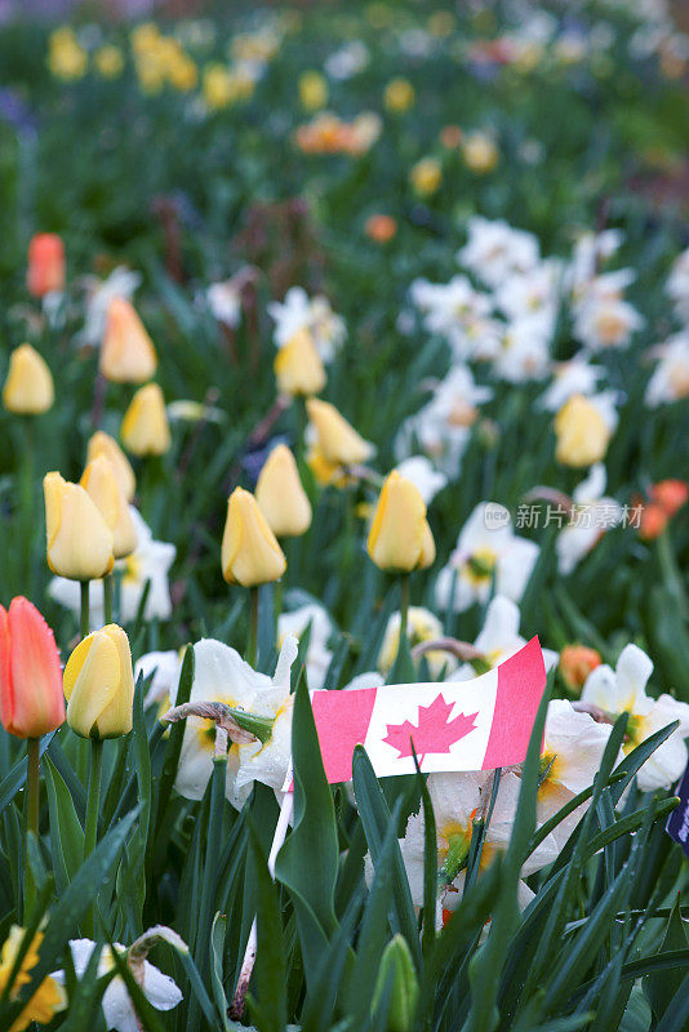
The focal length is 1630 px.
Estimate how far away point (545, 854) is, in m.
0.848
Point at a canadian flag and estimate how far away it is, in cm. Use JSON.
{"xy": [435, 720], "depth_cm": 83.7}
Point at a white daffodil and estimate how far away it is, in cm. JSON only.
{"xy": [239, 695], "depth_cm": 91.7}
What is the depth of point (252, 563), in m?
0.958
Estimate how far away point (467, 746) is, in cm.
82.2
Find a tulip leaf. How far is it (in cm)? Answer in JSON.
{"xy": [62, 828], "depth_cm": 85.9}
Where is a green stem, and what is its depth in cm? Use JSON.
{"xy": [92, 821], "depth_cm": 84.9}
